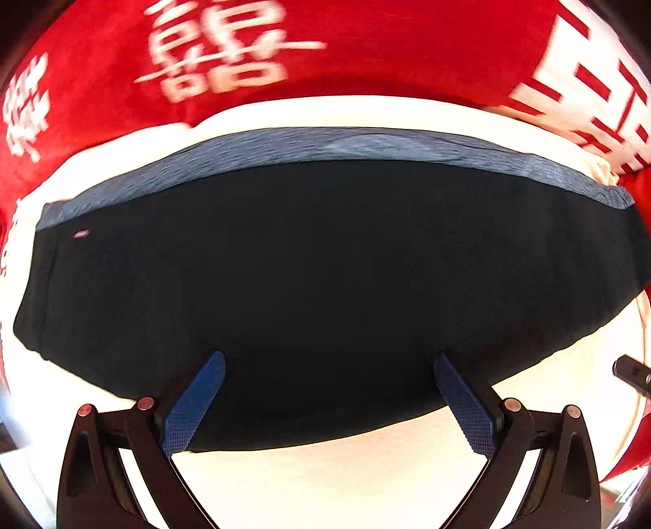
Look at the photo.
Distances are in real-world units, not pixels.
Measured point to point, the point at column 182, row 458 and the point at column 466, row 197 are 307 millimetres apart.
In the real scene, the point at column 274, row 110 and the point at column 370, row 300 are separated by 186 millimetres, point to point.
Taking depth into account, the point at column 518, row 279 and the point at column 458, row 144 are 122 millimetres apart.
The picture puts the point at column 370, row 300 at a depth of 157 millimetres.
From where the picture was taken, the point at column 319, row 167 is about 174 millimetres away.
The range from the camera to the point at column 182, row 458 is 138 millimetres.
